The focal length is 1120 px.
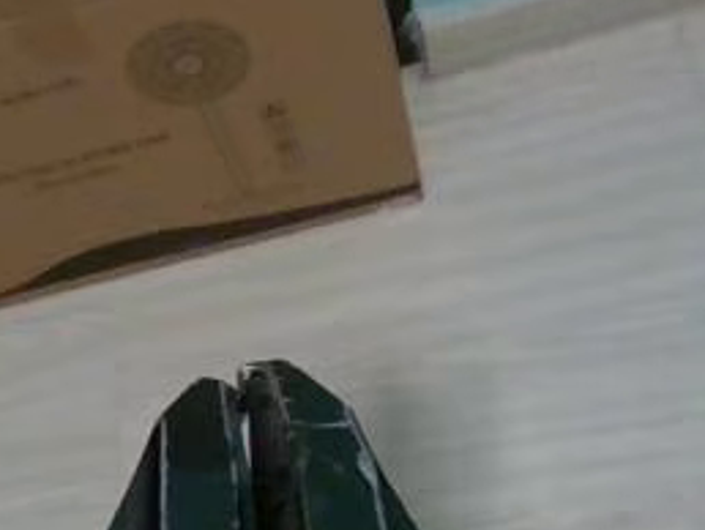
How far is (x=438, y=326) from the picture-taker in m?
0.92

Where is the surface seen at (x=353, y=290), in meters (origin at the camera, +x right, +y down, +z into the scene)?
(-0.002, 0.022, 0.947)

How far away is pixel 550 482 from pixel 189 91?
389 mm

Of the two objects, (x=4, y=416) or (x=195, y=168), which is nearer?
(x=195, y=168)

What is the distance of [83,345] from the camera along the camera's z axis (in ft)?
3.20

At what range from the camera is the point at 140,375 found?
3.114 ft

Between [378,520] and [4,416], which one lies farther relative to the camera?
[4,416]

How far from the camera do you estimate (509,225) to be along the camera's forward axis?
95.5 centimetres

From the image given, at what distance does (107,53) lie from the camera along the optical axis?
74.5 cm

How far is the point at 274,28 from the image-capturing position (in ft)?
2.46

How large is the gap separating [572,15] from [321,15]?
1.044 ft

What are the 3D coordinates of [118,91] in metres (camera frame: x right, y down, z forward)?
(-0.165, -0.122, 0.777)

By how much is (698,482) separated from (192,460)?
32.17 inches

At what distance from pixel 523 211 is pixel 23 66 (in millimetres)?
431

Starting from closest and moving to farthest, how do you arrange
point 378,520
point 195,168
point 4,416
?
1. point 378,520
2. point 195,168
3. point 4,416

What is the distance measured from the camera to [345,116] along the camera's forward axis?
0.84 m

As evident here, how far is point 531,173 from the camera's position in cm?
97.7
